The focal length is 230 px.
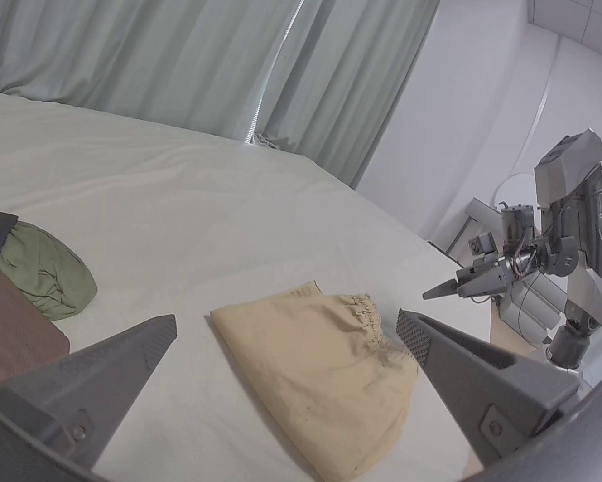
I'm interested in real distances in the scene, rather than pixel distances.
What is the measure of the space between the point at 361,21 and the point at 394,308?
5.714ft

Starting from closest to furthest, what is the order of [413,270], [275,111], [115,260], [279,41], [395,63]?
[115,260]
[413,270]
[279,41]
[275,111]
[395,63]

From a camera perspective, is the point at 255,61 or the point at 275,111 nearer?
the point at 255,61

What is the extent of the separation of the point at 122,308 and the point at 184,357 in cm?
9.8

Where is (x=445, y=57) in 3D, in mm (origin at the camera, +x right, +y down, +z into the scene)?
(1360, -1581, 1537)

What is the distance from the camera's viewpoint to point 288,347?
293mm

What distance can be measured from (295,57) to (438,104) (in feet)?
4.588

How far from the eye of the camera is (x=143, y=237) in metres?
0.346

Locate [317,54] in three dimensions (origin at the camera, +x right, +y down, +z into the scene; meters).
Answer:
(0.122, -1.111, 1.145)

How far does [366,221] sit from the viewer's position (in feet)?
3.203

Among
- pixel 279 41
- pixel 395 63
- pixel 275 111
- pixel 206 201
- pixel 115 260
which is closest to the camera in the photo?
pixel 115 260

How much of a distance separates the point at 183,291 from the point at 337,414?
0.820 feet

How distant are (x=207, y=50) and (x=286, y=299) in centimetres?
116.0

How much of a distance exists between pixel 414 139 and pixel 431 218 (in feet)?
2.374

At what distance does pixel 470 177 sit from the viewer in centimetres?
210.7

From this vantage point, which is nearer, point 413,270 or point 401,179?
point 413,270

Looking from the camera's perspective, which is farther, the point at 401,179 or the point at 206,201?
the point at 401,179

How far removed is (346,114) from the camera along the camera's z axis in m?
1.662

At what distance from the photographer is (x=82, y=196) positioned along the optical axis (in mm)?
324

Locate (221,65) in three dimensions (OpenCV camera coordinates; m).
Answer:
(-0.389, -0.863, 0.921)

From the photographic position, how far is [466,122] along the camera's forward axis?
160.6 cm

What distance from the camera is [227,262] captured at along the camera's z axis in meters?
0.406

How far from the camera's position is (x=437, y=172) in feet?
6.073
